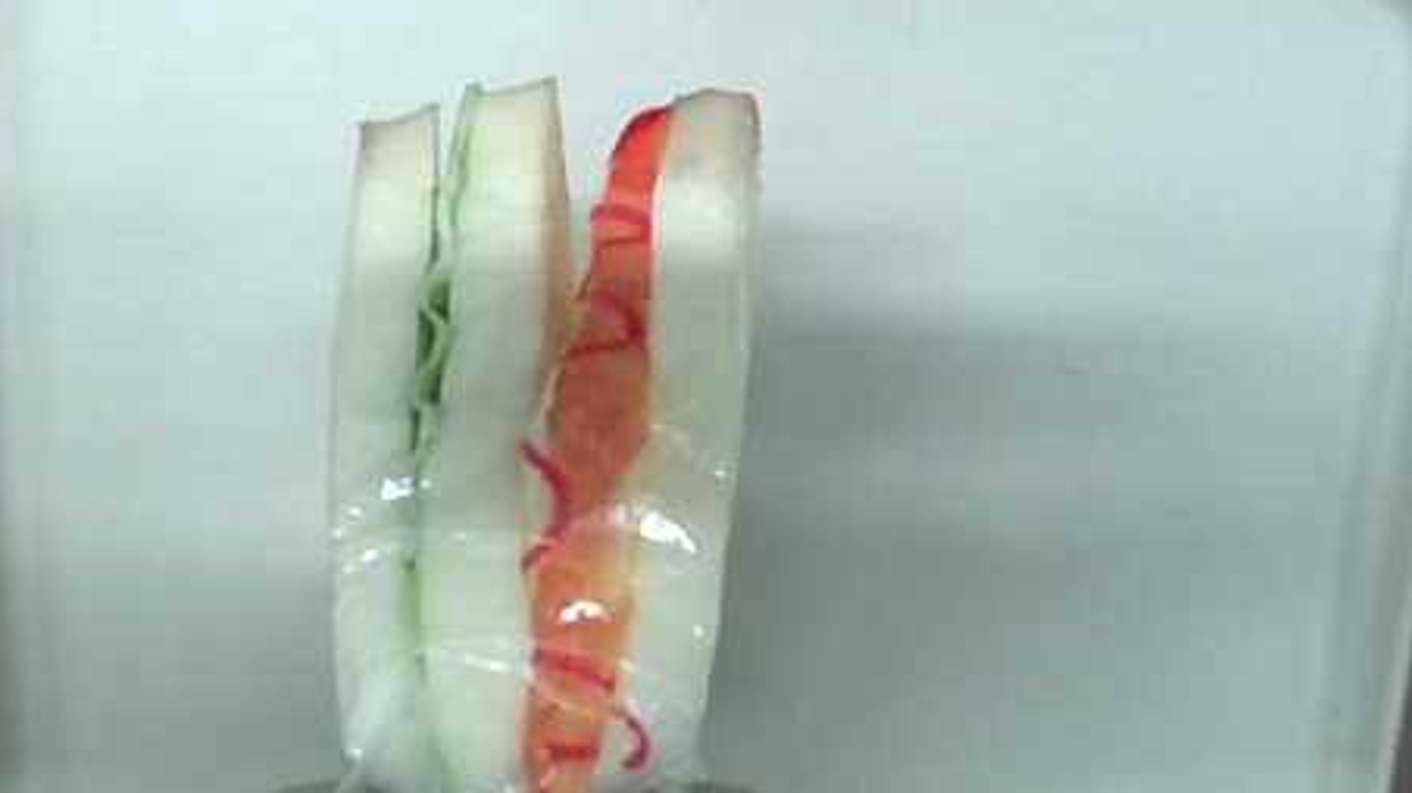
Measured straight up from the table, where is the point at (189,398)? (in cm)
Roughly 0.0 cm.
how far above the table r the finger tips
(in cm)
Roughly 15.1 cm.
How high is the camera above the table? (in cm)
Roughly 30.3 cm.
